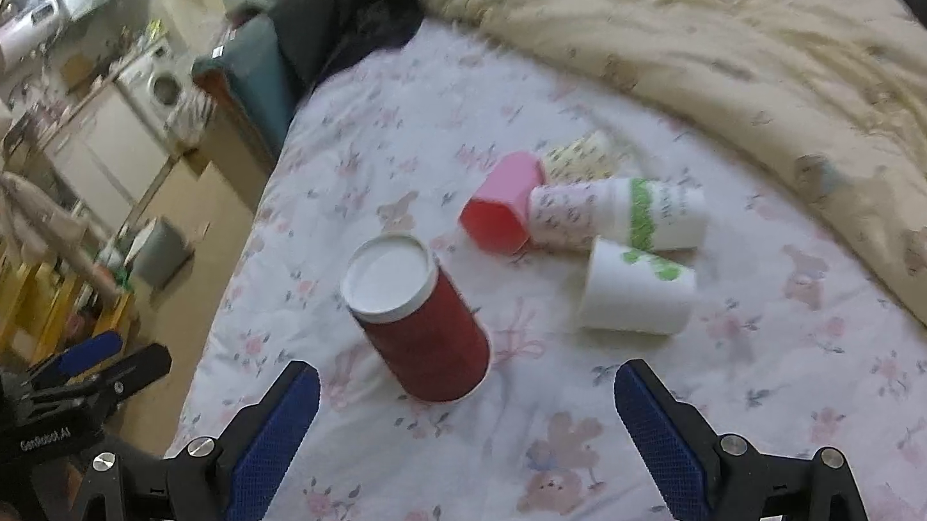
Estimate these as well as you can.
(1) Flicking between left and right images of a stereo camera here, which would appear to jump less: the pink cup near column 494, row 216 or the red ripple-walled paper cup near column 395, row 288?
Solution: The pink cup.
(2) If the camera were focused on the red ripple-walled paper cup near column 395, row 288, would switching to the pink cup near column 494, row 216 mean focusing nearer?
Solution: No.
